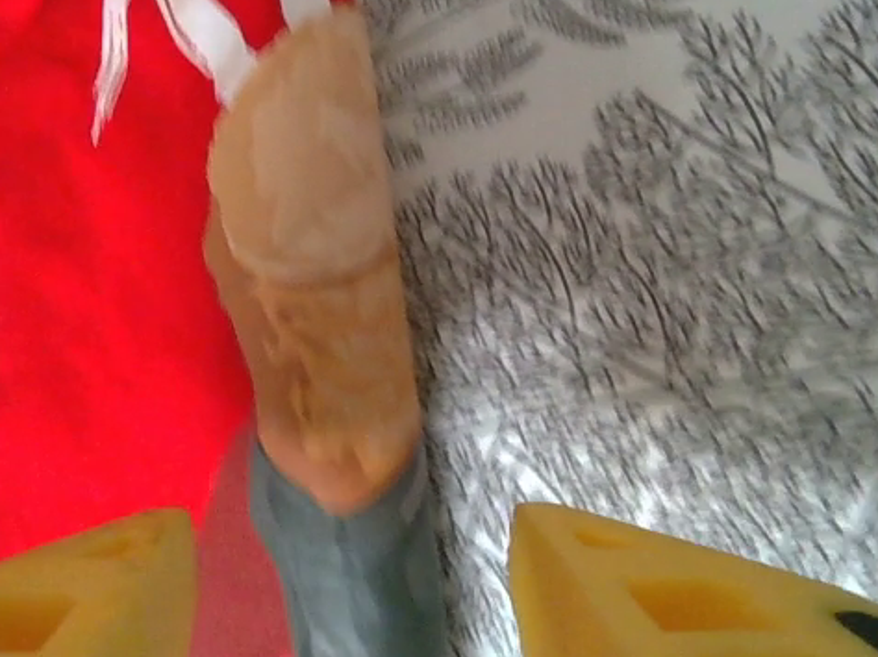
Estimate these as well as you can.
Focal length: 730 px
Guess how far the wallpaper at (654, 28) is from the lens.
=> Roughly 10.5cm from the viewpoint.
aim check on the wallpaper at (654, 28), tolerance 3.3cm
=> No.
